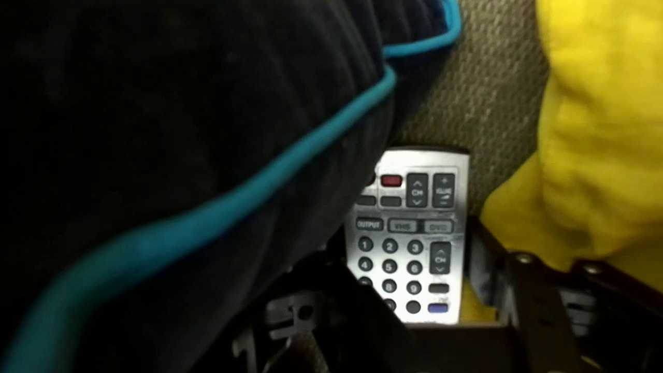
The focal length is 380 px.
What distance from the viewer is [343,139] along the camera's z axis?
0.080 m

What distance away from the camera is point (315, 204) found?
0.078 metres

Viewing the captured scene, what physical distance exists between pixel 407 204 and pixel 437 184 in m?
0.015

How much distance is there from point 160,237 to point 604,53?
0.420 ft

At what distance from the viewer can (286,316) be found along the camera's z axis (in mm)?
116

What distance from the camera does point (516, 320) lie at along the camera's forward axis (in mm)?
89

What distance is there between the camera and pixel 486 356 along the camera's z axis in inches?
3.35

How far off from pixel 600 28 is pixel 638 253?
2.97 inches

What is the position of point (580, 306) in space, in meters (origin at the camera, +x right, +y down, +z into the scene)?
(0.074, 0.035, 0.114)

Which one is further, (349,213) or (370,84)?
(349,213)

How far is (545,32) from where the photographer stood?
12.8 centimetres

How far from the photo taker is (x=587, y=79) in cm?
11.6

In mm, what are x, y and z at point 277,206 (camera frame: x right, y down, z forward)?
(-9, 3, 63)

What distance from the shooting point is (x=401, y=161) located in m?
0.151

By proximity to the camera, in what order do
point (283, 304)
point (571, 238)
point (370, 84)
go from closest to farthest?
1. point (370, 84)
2. point (283, 304)
3. point (571, 238)

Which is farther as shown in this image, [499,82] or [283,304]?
[499,82]

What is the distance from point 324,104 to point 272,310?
6.5 cm

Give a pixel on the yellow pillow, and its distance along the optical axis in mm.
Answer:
(605, 134), 116 mm
